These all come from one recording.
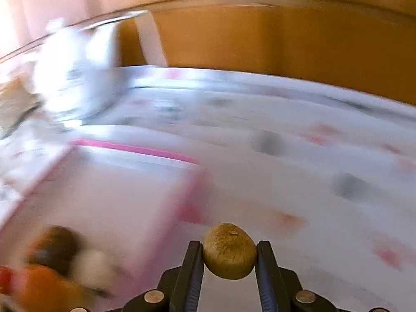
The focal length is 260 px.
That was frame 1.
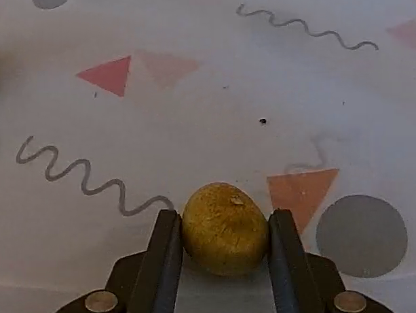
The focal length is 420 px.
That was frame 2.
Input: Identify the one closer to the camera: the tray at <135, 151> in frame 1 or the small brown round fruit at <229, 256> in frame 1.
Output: The small brown round fruit
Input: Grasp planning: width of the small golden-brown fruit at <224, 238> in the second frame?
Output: 2.4 centimetres
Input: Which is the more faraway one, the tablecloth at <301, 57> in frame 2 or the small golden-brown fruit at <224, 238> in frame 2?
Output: The tablecloth
